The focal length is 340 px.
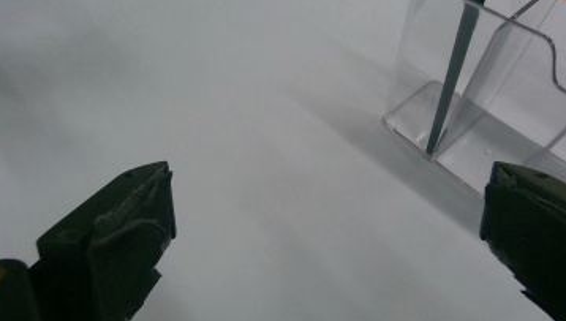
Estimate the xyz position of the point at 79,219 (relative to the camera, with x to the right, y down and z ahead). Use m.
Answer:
(-0.038, 0.011, 0.065)

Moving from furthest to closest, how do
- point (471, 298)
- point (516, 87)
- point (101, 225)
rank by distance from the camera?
point (471, 298) > point (516, 87) > point (101, 225)

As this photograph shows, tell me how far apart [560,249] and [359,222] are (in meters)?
0.129

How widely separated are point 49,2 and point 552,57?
40.6cm

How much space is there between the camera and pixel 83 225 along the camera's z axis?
2.49 inches

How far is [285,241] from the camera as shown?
19.2 cm

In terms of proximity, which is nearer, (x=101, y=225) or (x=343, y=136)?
(x=101, y=225)

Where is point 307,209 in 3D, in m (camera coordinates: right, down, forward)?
(0.014, 0.029, 0.200)

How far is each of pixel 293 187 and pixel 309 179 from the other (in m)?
0.011

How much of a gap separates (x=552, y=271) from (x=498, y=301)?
119mm

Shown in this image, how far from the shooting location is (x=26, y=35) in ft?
1.029

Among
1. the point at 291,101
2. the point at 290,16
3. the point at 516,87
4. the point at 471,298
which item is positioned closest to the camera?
the point at 516,87

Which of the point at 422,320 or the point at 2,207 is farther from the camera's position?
the point at 2,207

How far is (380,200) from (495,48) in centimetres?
9.9

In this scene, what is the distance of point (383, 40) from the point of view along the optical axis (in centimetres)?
27.2

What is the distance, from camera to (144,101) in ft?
0.846

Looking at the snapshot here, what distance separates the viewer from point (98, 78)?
10.86 inches

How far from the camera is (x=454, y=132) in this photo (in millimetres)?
199

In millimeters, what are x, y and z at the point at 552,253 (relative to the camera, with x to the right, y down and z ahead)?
(56, 19, 68)

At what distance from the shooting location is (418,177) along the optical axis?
0.672ft

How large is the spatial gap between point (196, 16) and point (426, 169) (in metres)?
0.234

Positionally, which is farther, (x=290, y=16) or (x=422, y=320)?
(x=290, y=16)

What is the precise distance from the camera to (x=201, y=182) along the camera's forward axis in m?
0.216
